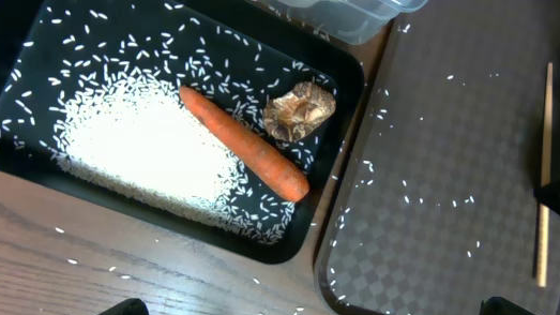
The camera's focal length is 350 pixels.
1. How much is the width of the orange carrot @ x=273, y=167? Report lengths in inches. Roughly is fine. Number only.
1
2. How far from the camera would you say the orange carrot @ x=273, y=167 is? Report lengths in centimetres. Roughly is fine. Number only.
29
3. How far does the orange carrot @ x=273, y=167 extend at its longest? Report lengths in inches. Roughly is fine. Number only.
5
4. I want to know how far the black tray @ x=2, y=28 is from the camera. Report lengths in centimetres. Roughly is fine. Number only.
25
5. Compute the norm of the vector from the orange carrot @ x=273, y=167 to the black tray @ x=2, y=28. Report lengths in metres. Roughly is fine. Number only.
0.22
